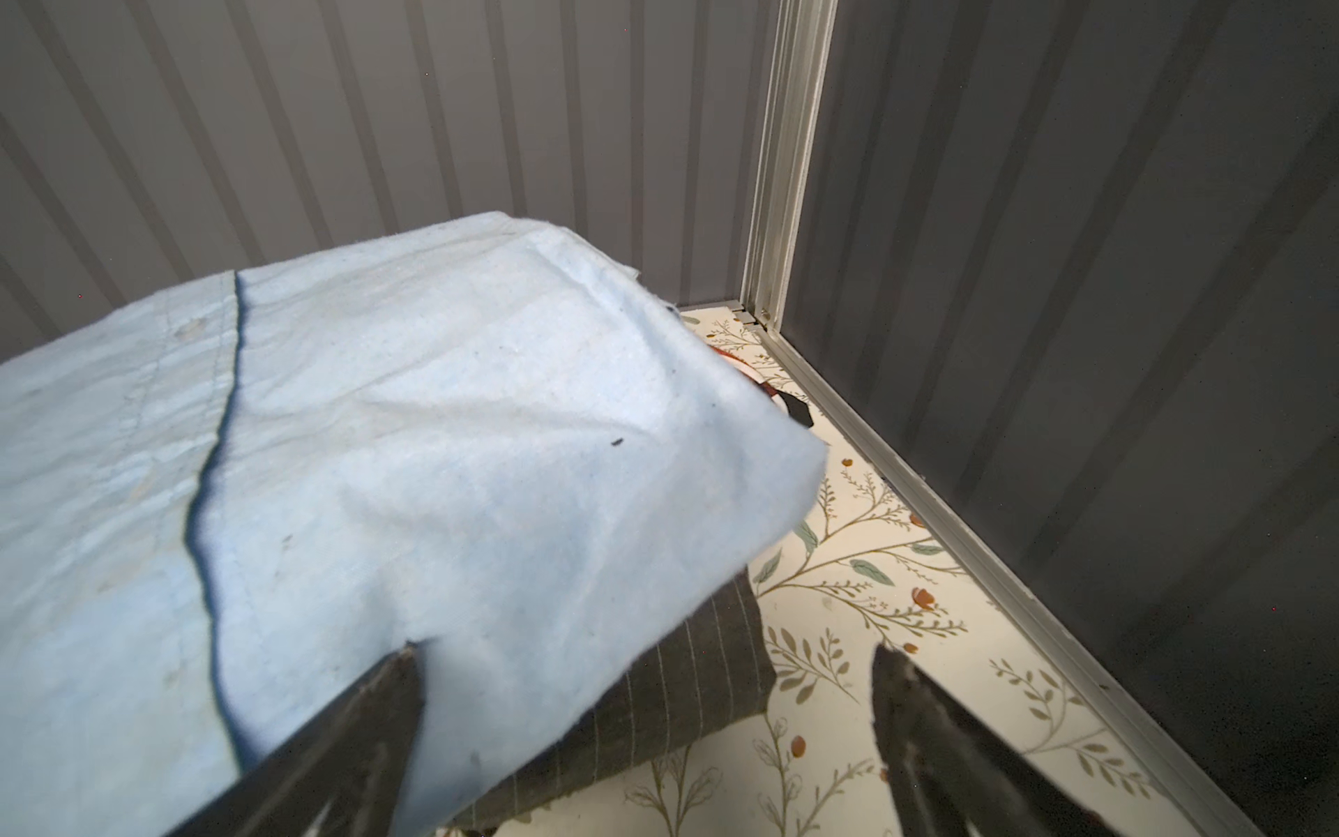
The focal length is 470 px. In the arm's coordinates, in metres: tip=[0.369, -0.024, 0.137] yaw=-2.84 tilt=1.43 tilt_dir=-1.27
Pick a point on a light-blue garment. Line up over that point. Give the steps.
Light-blue garment: pixel (504, 472)
Going straight down, the gripper lands at: (652, 678)
Offset right in the picture ≈ -0.035 m
Offset up in the picture ≈ 0.034 m
Picture right, in the arm's axes = (cos(yaw), sin(yaw)) = (cos(-2.84), sin(-2.84)) = (-0.955, -0.297)
Picture up, in the arm's axes = (-sin(yaw), cos(yaw)) = (0.297, -0.955)
Move = offset right × picture right + offset up × picture up = -0.035 × (-0.955, -0.297) + 0.034 × (0.297, -0.955) = (0.044, -0.022) m
Goal = tip + move = (0.369, -0.024) + (0.044, -0.022) = (0.413, -0.046) m
Distance to move = √(0.044² + (-0.022)²) = 0.049 m
Already lined up (within 0.02 m)? 0.049 ≥ 0.02, so no
